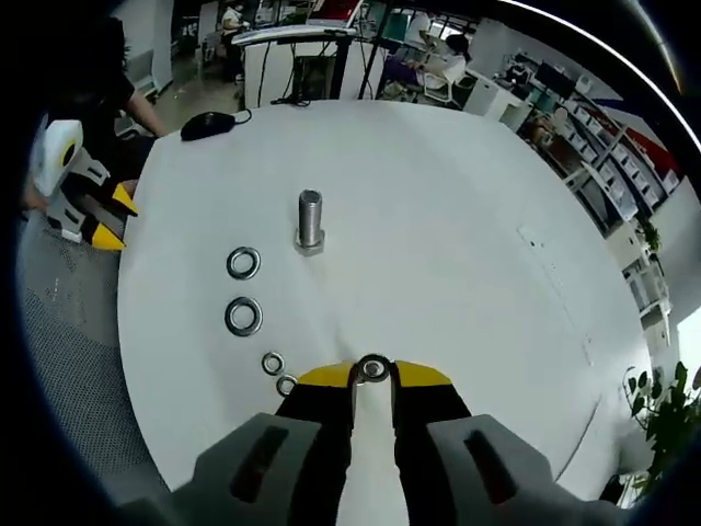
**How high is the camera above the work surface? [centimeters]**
The camera is at 19.6 centimetres.

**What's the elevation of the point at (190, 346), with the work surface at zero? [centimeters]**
It's 0.0 centimetres up.

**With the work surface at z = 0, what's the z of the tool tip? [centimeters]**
The tips are 6.3 centimetres up.

